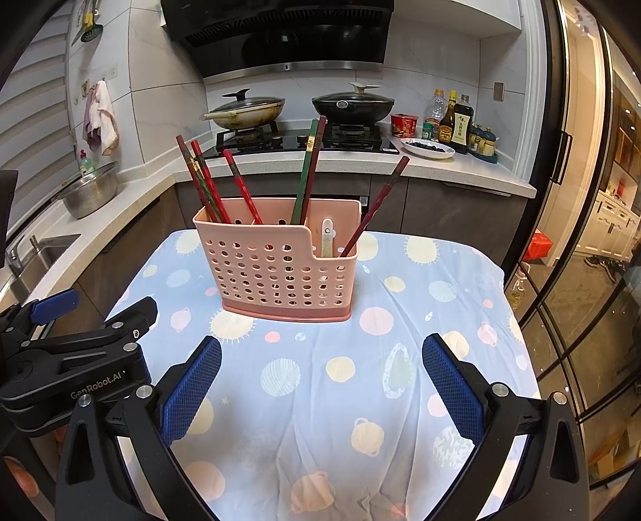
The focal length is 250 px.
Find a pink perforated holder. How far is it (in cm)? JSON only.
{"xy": [268, 272], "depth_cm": 27.5}
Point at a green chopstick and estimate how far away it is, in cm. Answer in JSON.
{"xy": [297, 212], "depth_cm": 27.6}
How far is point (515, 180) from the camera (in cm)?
66.4
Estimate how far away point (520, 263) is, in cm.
87.5
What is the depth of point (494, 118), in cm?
79.2
